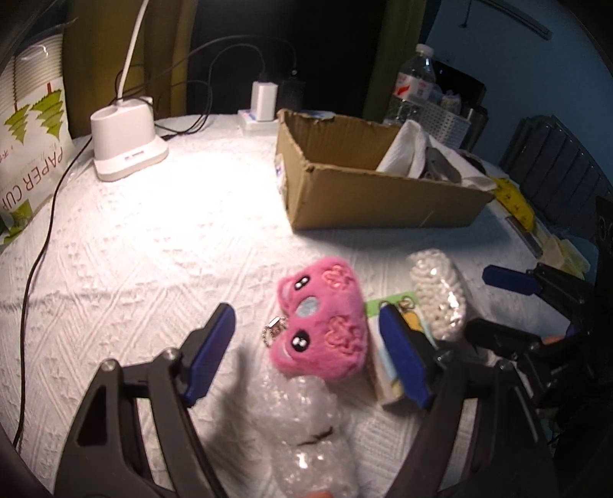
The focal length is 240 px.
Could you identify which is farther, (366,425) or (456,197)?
(456,197)

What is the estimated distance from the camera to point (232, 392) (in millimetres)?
108

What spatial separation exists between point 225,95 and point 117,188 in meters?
0.60

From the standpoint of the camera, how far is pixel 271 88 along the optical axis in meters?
0.28

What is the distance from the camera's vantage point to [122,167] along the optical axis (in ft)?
0.66

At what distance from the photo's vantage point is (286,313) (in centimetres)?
14.8

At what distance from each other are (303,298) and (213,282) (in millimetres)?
66

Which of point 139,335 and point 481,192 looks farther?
point 481,192

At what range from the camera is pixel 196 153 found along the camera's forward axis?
0.26 metres

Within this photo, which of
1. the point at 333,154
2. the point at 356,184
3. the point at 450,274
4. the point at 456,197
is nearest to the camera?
the point at 450,274

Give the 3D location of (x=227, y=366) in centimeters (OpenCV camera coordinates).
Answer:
(-4.4, 6.8, 11.8)

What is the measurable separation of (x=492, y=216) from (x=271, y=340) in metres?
0.42

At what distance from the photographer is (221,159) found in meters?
0.26

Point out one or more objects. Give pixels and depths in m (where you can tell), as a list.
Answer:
- small illustrated card pack (387, 368)
- pink plush keychain (323, 331): 0.112 m
- paper cup pack (26, 126)
- cardboard box (367, 192): 0.175 m

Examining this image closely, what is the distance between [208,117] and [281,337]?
0.39 meters

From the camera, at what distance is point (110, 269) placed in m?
0.13

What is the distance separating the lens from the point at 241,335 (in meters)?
0.13

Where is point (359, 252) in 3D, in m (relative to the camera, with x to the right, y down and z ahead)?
(0.048, 0.004, 0.200)
